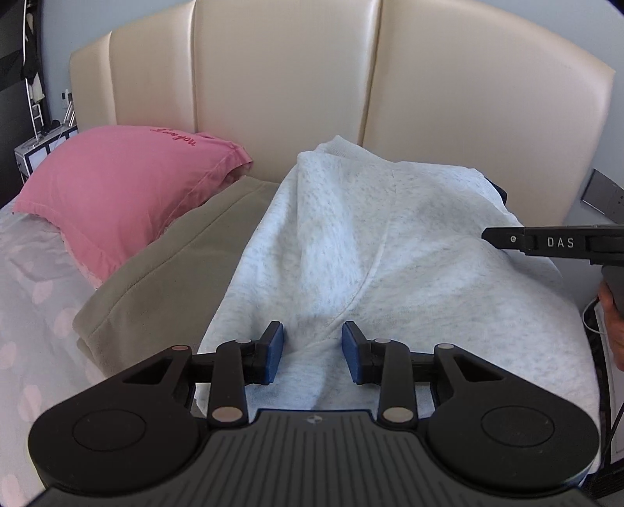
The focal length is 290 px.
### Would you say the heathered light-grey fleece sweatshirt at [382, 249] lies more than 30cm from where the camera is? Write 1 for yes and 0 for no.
0

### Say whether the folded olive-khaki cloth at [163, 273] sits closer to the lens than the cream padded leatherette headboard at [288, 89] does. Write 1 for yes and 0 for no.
1

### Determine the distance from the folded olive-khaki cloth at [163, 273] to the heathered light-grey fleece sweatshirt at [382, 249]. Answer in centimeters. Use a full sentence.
Going straight from the folded olive-khaki cloth at [163, 273] to the heathered light-grey fleece sweatshirt at [382, 249] covers 28.9cm.

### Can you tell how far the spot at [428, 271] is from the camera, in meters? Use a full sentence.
The distance between the lens and the spot at [428, 271] is 0.153m.

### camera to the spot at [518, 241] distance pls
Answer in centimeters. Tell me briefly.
The spot at [518, 241] sits 15.2cm from the camera.

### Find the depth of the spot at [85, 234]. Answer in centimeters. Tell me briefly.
The spot at [85, 234] appears at a camera distance of 42.3cm.

